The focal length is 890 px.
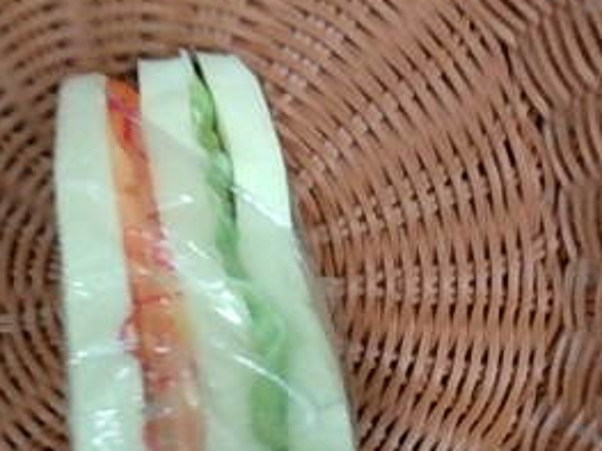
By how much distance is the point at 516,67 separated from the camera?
0.228 meters

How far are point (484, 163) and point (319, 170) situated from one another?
0.044 metres

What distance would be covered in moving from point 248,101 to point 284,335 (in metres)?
0.063

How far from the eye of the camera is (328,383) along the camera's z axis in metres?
0.164

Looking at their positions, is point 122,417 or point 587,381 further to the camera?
point 587,381

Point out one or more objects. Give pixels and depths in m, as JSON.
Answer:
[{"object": "wrapped triangular sandwich", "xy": [207, 431], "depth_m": 0.154}]

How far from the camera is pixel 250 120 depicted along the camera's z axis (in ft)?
0.664

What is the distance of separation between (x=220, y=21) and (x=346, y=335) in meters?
0.089

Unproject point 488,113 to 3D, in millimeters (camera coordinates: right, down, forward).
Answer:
(50, -30, 233)

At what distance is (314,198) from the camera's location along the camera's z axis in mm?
238

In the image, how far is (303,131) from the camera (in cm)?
23.5

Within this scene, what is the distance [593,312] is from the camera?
23.0 cm

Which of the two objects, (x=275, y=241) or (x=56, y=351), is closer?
(x=275, y=241)

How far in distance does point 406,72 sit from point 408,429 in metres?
0.097

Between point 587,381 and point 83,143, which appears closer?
point 83,143

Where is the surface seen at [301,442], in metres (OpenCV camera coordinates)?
(0.000, 0.038, 0.155)

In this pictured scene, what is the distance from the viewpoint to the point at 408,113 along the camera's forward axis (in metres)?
0.233

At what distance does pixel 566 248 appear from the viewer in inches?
9.23
